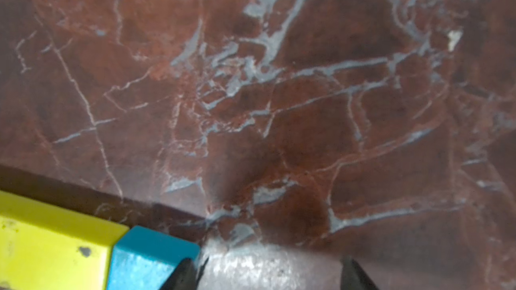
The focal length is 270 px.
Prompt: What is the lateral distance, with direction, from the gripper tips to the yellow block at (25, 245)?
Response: left by 9.2 centimetres

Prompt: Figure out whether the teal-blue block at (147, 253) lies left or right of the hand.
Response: left

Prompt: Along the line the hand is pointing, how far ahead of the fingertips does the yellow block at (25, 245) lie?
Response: 0.8 centimetres

